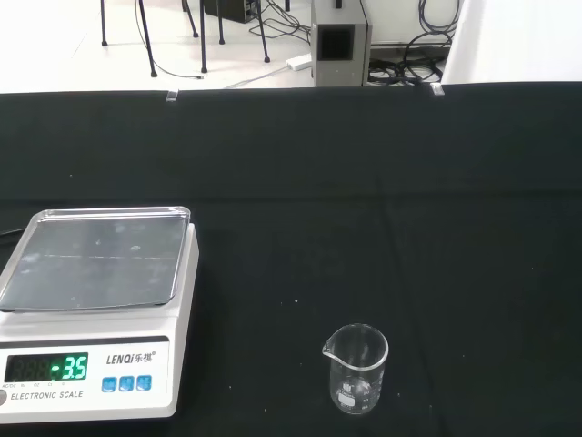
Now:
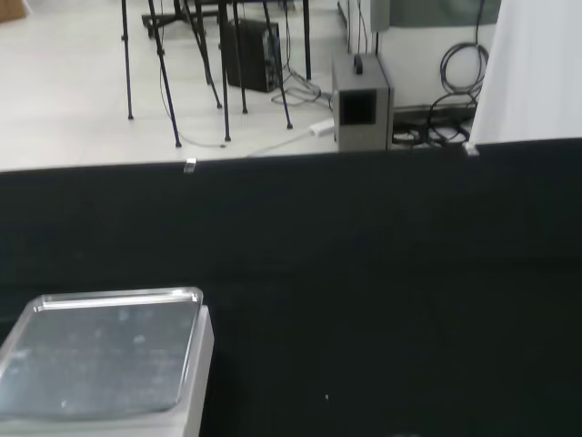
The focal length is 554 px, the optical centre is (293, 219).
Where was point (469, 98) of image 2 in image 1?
[445, 38]
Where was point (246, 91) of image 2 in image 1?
[224, 21]
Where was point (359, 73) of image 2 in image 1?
[338, 7]
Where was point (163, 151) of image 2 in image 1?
[139, 80]
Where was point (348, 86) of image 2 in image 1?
[327, 20]
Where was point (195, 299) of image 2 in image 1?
[183, 216]
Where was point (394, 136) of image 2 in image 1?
[370, 73]
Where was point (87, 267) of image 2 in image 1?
[80, 187]
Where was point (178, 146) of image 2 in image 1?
[154, 75]
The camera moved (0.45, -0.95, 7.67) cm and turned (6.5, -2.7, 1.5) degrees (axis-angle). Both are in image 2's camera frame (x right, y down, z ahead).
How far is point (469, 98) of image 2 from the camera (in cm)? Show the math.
In image 1: (445, 38)
Lens distortion: small
With the camera's turn undone = (445, 38) rotated by (-6.5, 2.7, -1.5) degrees = (464, 99)
Parallax in x = 464 − 469 = -5 px, too small to triangulate
Depth ≈ 261.2 cm
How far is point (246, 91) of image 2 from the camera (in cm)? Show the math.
In image 1: (224, 21)
Lens distortion: small
With the camera's turn undone = (224, 21) rotated by (-6.5, 2.7, -1.5) degrees = (248, 92)
Parallax in x = 248 − 246 = 2 px, too small to triangulate
Depth ≈ 316.6 cm
